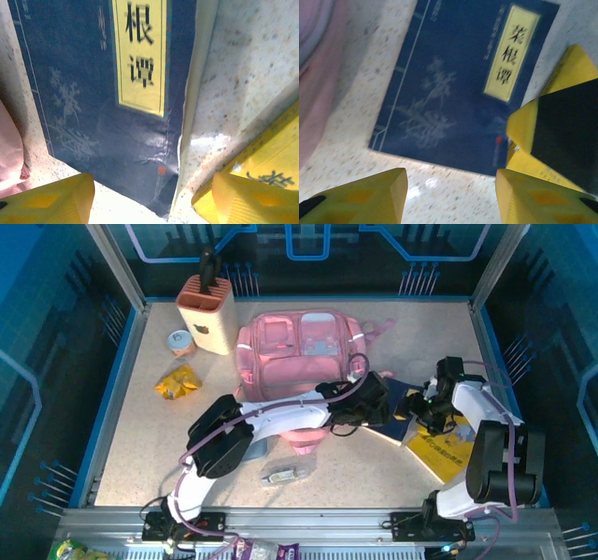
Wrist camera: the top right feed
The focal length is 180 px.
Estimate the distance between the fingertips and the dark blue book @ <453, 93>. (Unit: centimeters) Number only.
9.1
